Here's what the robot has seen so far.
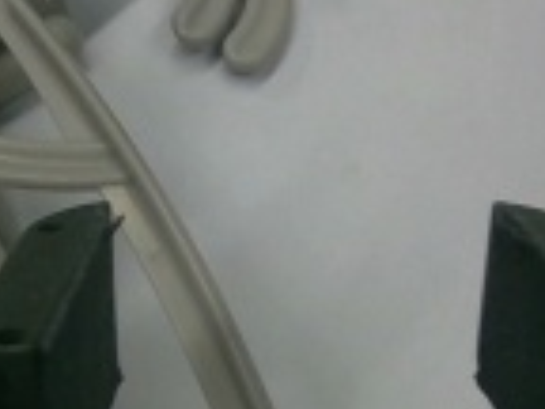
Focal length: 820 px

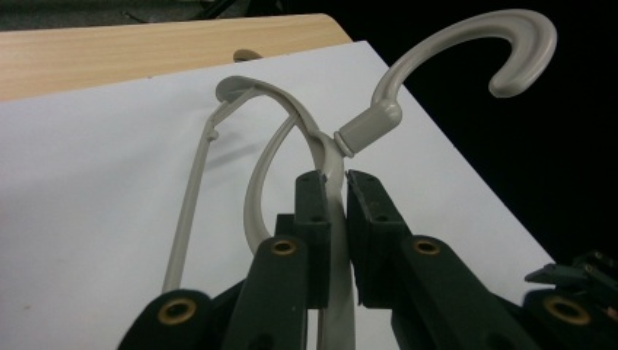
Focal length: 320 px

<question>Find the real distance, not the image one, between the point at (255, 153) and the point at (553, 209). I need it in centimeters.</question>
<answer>About 82.4 centimeters</answer>
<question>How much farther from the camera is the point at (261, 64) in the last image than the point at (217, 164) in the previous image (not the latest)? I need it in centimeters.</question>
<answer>23.7 centimeters</answer>
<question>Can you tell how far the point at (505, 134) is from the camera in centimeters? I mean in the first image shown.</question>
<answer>About 19.2 centimeters</answer>
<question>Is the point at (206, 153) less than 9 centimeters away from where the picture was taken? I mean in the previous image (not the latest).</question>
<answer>No</answer>
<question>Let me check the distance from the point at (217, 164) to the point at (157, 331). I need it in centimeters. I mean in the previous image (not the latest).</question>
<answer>About 4.0 centimeters</answer>
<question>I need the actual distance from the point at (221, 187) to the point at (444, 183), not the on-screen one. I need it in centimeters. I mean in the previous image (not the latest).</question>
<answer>About 5.0 centimeters</answer>
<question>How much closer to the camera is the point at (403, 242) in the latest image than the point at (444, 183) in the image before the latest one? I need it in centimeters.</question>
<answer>11.9 centimeters</answer>
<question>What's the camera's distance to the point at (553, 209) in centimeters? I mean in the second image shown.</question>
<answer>About 79.9 centimeters</answer>
